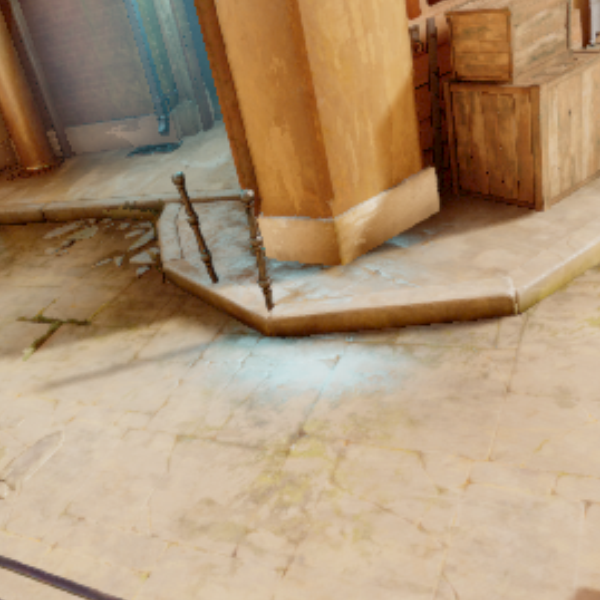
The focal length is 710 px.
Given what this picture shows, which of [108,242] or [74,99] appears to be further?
[74,99]

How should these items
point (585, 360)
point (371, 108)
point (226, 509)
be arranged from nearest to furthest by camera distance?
point (226, 509)
point (585, 360)
point (371, 108)

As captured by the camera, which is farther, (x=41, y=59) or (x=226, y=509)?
(x=41, y=59)

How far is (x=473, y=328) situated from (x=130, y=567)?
2767 mm

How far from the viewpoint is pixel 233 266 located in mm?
6301

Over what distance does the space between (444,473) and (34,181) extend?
312 inches

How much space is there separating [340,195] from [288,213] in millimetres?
460

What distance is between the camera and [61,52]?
9739 millimetres

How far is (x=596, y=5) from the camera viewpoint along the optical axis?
25.8ft

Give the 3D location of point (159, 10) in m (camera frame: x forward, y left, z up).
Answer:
(9.22, 1.88, 3.80)

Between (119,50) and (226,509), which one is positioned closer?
(226,509)

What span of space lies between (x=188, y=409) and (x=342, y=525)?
1.51 m

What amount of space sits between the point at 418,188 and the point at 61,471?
12.0ft

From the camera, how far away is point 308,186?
5.72 meters

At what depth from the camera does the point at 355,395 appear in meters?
4.73

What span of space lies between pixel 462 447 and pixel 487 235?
2.21 meters

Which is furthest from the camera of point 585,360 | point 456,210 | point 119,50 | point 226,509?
point 119,50

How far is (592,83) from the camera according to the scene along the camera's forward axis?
19.6 feet

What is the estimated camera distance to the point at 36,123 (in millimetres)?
9949

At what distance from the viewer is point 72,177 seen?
9.66 meters

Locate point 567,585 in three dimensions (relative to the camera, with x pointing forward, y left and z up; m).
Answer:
(3.39, -1.11, -1.24)

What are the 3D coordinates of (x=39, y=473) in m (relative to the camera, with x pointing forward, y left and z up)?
(4.54, 1.77, -1.18)

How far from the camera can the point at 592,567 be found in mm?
3450
